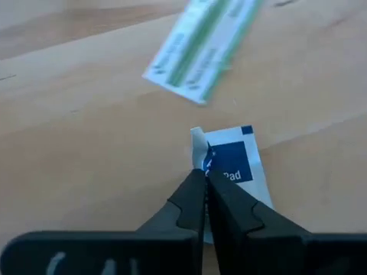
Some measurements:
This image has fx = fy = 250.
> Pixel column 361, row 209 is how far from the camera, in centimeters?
about 10.6 centimeters
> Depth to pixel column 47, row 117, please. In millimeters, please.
about 119 millimeters
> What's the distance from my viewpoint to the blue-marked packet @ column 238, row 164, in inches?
about 4.3 inches
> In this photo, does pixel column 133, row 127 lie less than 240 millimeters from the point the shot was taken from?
yes
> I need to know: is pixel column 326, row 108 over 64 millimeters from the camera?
yes
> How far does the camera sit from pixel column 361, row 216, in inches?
about 4.2 inches
